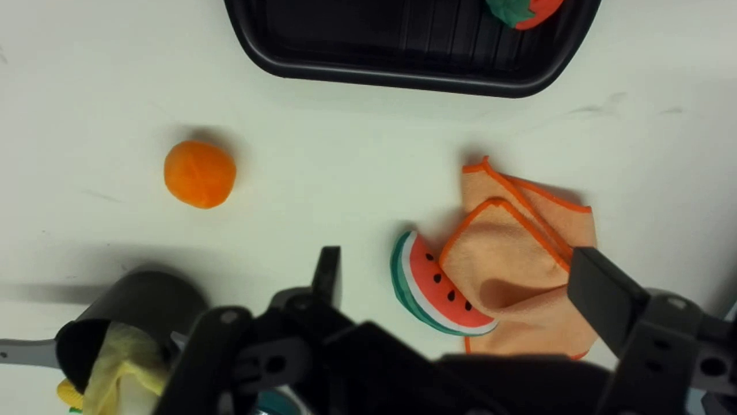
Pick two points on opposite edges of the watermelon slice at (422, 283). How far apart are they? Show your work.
Physical size ~ 11.0 cm
Endpoints: (393, 249), (469, 336)
Size in the image = sqrt((469 - 393)**2 + (336 - 249)**2) = 116 px
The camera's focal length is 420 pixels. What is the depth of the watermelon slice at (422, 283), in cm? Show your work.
Distance = focal length * physical size / size in the image = 420 * 11.0 / 116 = 39.8 cm
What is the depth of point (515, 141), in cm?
36.2
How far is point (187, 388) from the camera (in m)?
0.086
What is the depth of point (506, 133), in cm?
35.9
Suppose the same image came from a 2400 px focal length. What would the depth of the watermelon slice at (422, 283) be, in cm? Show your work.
Distance = focal length * physical size / size in the image = 2400 * 11.0 / 116 = 227.6 cm
